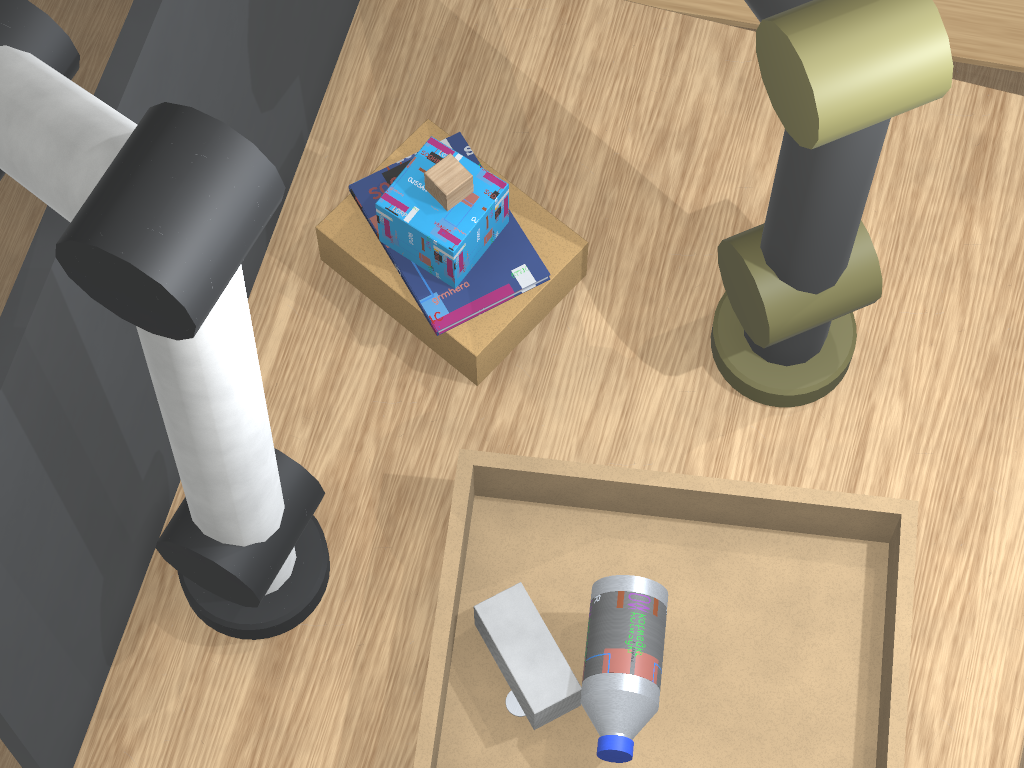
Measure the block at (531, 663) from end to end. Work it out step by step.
True size: about 11.6 cm
Endpoints: (494, 596), (561, 715)
Size in pixels = sqrt((561 - 494)^2 + (715 - 596)^2) = 137 px
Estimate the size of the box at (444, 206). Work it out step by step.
True size: about 10.4 cm
Endpoints: (411, 260), (473, 163)
Size in pixels = sqrt((473 - 411)^2 + (260 - 163)^2) = 115 px
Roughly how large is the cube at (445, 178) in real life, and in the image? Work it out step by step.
True size: about 3.9 cm
Endpoints: (435, 164), (462, 199)
Size in pixels = sqrt((462 - 435)^2 + (199 - 164)^2) = 44 px
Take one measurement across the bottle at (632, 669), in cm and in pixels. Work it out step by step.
True size: about 6.4 cm
Endpoints: (584, 665), (661, 672)
Size in pixels = sqrt((661 - 584)^2 + (672 - 665)^2) = 77 px
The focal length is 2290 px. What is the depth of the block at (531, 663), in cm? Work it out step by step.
Distance = focal length * true size / size in pixels = 2290 * 11.6 / 137 = 193.9 cm
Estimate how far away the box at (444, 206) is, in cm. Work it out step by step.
Distance = focal length * true size / size in pixels = 2290 * 10.4 / 115 = 207.1 cm
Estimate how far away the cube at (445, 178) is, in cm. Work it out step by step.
Distance = focal length * true size / size in pixels = 2290 * 3.9 / 44 = 203.0 cm
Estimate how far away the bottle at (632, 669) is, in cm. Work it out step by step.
Distance = focal length * true size / size in pixels = 2290 * 6.4 / 77 = 190.3 cm
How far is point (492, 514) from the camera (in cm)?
205.3
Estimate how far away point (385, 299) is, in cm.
211.2
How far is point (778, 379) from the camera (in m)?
2.072
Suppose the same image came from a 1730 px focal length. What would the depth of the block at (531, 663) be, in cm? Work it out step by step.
Distance = focal length * true size / size in pixels = 1730 * 11.6 / 137 = 146.5 cm
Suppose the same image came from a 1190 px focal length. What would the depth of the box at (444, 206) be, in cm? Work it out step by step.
Distance = focal length * true size / size in pixels = 1190 * 10.4 / 115 = 107.6 cm
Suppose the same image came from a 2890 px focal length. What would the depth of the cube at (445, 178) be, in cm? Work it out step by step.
Distance = focal length * true size / size in pixels = 2890 * 3.9 / 44 = 256.2 cm
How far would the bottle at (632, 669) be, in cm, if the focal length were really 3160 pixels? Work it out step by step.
Distance = focal length * true size / size in pixels = 3160 * 6.4 / 77 = 262.6 cm
